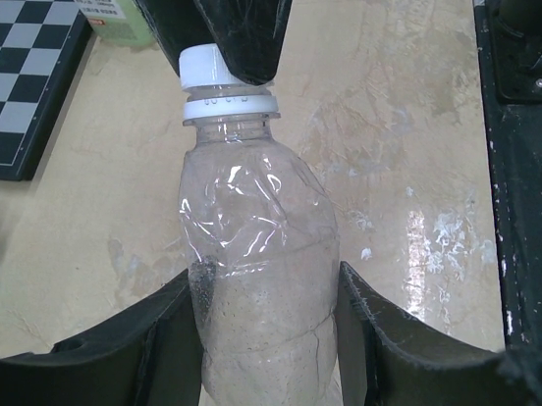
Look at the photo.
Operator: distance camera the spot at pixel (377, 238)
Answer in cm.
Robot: ~32.1 cm
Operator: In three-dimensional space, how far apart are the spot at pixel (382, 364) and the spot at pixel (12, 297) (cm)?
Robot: ~37.5 cm
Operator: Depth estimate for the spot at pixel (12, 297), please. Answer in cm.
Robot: ~34.4 cm
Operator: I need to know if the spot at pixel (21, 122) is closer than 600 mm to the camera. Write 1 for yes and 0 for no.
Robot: 1
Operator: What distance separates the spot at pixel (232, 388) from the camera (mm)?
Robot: ~108 mm
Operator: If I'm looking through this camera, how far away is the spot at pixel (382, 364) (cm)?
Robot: ~6.6 cm
